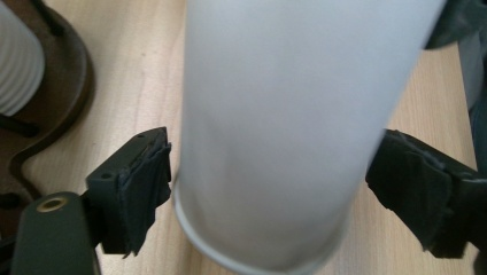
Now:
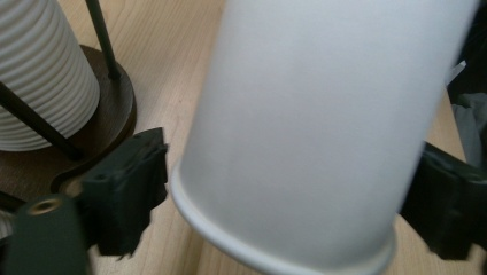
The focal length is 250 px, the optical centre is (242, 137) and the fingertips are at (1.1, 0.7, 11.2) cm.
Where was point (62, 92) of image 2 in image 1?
out of view
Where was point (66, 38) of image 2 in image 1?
out of view
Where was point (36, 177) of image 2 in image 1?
out of view
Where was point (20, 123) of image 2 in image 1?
out of view
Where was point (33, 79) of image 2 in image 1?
out of view
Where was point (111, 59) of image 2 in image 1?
[45, 10]
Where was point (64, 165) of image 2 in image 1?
[19, 144]
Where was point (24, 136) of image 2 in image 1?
out of view
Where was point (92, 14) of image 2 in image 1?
out of view
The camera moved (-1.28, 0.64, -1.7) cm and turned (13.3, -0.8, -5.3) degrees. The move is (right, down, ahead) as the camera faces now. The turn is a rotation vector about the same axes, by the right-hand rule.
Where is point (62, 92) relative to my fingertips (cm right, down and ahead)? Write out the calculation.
Match in image 1: out of view, so can't triangulate
Estimated depth ≈ 13.4 cm
Right of the camera ≈ -9.8 cm
Down from the camera ≈ -2.4 cm
Offset = (right, down, depth) - fingertips = (-9.8, -2.4, 13.4) - (1.1, 0.7, 11.2) = (-10.9, -3.1, 2.2) cm
Would closing now pinch that exact spot? no
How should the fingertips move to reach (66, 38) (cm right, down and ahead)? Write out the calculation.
Match in image 1: out of view, so can't triangulate
Estimated depth ≈ 12.7 cm
Right of the camera ≈ -9.1 cm
Down from the camera ≈ -5.1 cm
Offset = (right, down, depth) - fingertips = (-9.1, -5.1, 12.7) - (1.1, 0.7, 11.2) = (-10.2, -5.8, 1.5) cm
Would closing now pinch that exact spot? no
